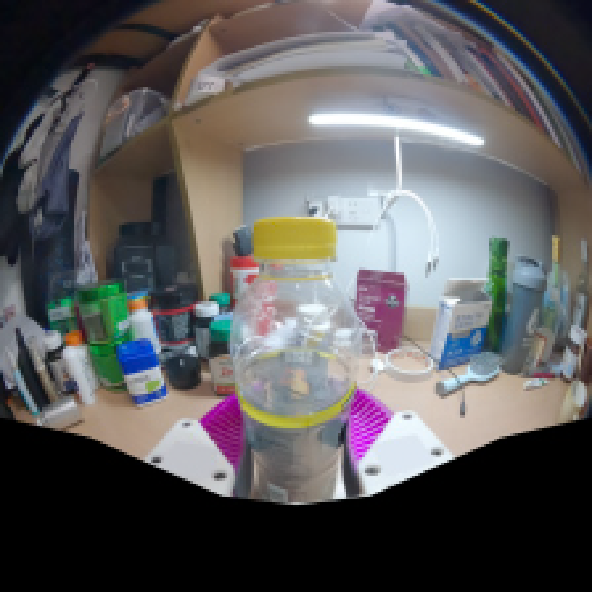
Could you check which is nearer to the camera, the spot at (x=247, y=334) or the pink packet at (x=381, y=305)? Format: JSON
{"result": "spot at (x=247, y=334)"}

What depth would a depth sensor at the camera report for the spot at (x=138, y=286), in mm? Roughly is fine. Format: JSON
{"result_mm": 444}

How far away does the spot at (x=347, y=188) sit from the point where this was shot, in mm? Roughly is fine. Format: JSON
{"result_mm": 553}

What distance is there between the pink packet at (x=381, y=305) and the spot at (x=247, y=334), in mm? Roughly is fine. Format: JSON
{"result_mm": 395}

